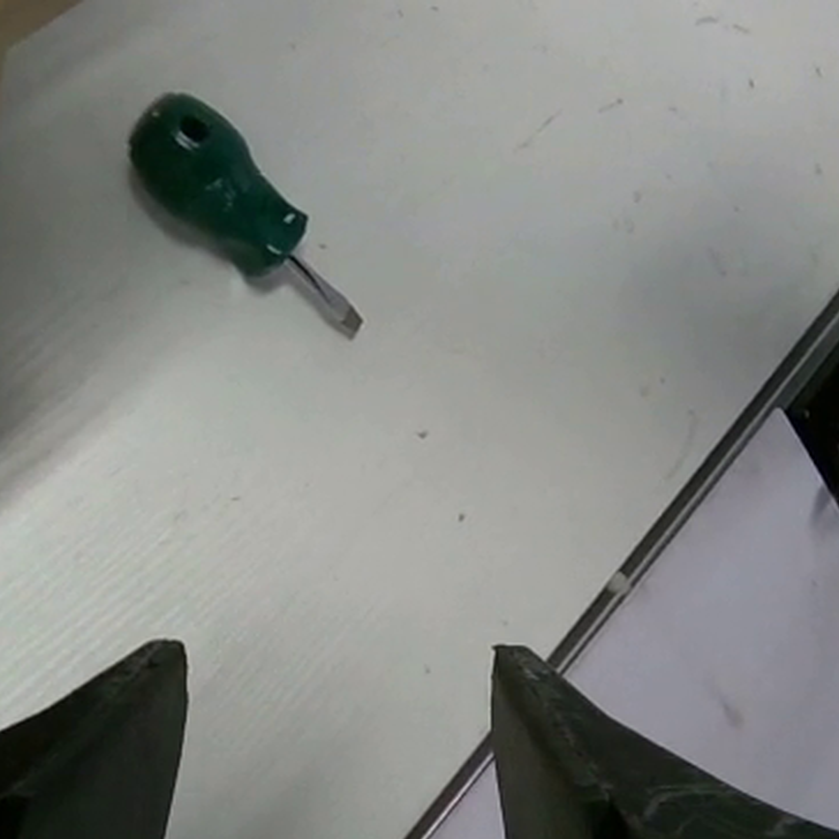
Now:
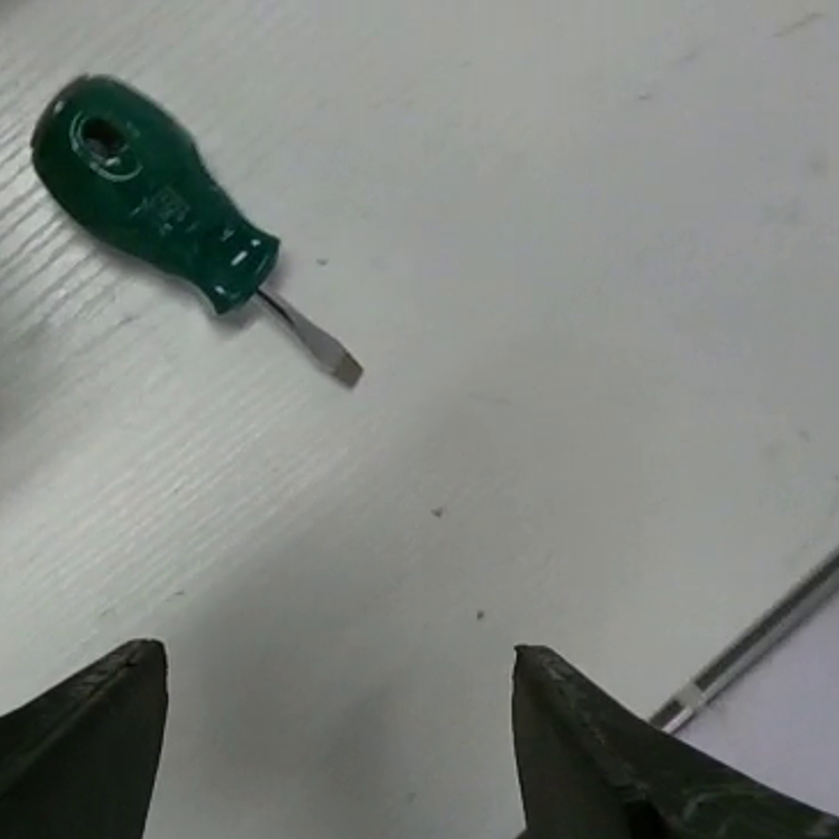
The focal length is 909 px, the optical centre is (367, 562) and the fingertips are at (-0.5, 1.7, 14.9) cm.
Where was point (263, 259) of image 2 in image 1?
[297, 228]
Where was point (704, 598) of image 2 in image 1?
[616, 503]
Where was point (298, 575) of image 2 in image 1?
[324, 484]
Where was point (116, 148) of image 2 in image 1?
[200, 137]
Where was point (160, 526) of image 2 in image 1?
[217, 443]
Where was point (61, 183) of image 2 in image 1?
[150, 169]
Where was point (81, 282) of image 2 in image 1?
[152, 252]
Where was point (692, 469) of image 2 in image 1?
[593, 404]
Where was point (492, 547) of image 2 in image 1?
[463, 463]
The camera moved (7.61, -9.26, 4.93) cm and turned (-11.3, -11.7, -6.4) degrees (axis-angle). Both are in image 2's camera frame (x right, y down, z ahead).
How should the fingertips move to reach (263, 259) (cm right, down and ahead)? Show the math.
Match in image 1: (297, 228)
Lens distortion: small
Corrected for the turn = (297, 228) rotated by (11.3, 11.7, 6.4) degrees = (539, 5)
Disparity in x = 539 - 263 = 276 px
Pixels from centre = 539 - 367 = 172 px
Depth = (focal length · move right - pixels from centre · move ahead) / disparity = (909 · 7.61 - 172 · 4.93) / 276 = (6917.49 - 847.96) / 276 = 6069.53 / 276 = 22.0 cm
Right of the camera = (x - centre x) · depth / focal length = (263 - 367) · 22.0 / 909 = -2.5 cm
Down from the camera = (y - centre y) · depth / focal length = (259 - 562) · 22.0 / 909 = -7.3 cm
From the fingertips = (right, down, depth) - fingertips = (-2.5, -7.3, 22.0) - (-0.5, 1.7, 14.9) = (-2.0, -9.0, 7.1) cm
Is that point where the fingertips would close? no
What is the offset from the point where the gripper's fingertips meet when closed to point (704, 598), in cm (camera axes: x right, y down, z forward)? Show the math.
Match in image 1: (616, 503)
Lens distortion: small
Corrected for the turn = (616, 503) rotated by (11.3, 11.7, 6.4) degrees = (859, 348)
Disparity in y = 348 - 598 = -250 px
Pixels from centre = 348 - 562 = -214 px
Depth = (focal length · move down - pixels from centre · move ahead) / disparity = (909 · (-9.26) - (-214) · 4.93) / (-250) = (-8417.34 - (-1055.02)) / (-250) = -7362.32 / (-250) = 29.4 cm
Right of the camera = (x - centre x) · depth / focal length = (704 - 367) · 29.4 / 909 = 10.9 cm
Down from the camera = (y - centre y) · depth / focal length = (598 - 562) · 29.4 / 909 = 1.2 cm
From the fingertips = (right, down, depth) - fingertips = (10.9, 1.2, 29.4) - (-0.5, 1.7, 14.9) = (11.4, -0.5, 14.5) cm
Is that point where the fingertips would close? no
